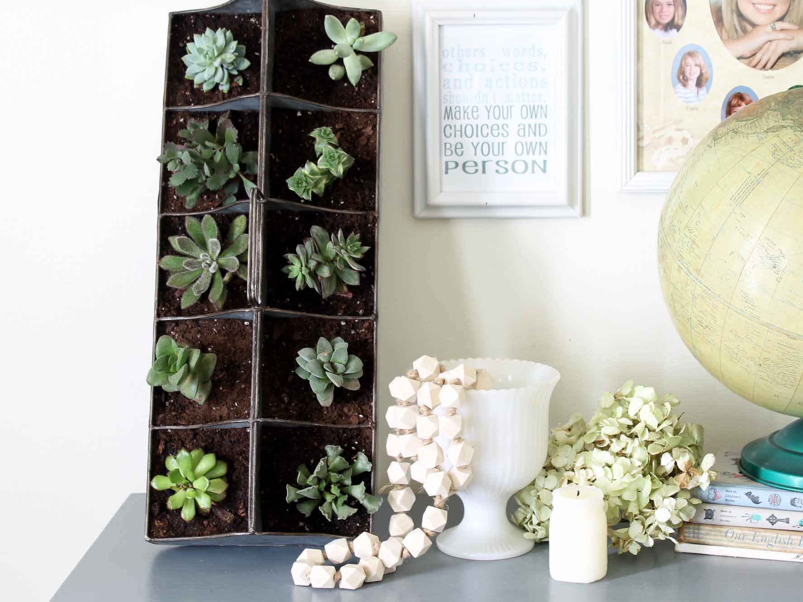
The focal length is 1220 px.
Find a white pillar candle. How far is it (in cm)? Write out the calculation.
Pixel: (577, 535)
Edges: (577, 582), (578, 486)
Apparent size = sqrt((578 - 577)**2 + (582 - 486)**2) = 96 px
Actual size ~ 8.5 cm
Depth = focal length * actual size / apparent size = 1220 * 8.5 / 96 = 108.0 cm
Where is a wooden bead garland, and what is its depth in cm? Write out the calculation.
Pixel: (413, 466)
Edges: (360, 587), (461, 364)
Apparent size = sqrt((461 - 360)**2 + (587 - 364)**2) = 245 px
Actual size ~ 22.2 cm
Depth = focal length * actual size / apparent size = 1220 * 22.2 / 245 = 110.5 cm
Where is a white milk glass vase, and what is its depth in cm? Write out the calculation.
Pixel: (499, 454)
Edges: (479, 558), (518, 360)
Apparent size = sqrt((518 - 479)**2 + (558 - 360)**2) = 202 px
Actual size ~ 18.8 cm
Depth = focal length * actual size / apparent size = 1220 * 18.8 / 202 = 113.5 cm
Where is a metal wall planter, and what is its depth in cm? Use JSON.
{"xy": [268, 284], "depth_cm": 121.9}
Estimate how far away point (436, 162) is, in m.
1.307
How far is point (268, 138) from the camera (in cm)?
123.1
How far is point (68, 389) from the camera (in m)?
1.335
